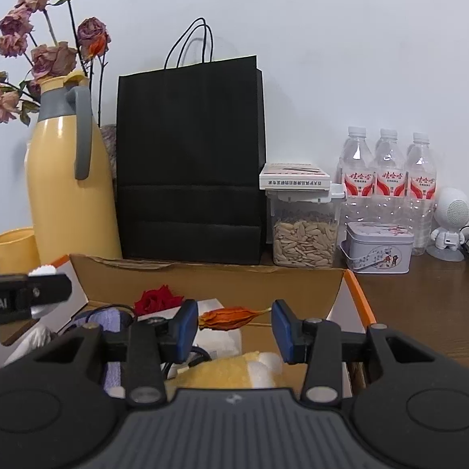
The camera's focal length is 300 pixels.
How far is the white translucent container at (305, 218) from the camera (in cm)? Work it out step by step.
Real size ≈ 10.3 cm
Edge pixels: (272, 231), (339, 224)
Size in pixels = √((339 − 272)² + (231 − 224)²) = 67 px
Distance from the camera = focal length × real size ÷ size in pixels = 300 × 10.3 ÷ 67 = 46.1 cm
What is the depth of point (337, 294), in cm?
28.8
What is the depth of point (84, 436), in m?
0.040
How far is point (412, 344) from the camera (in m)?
0.074
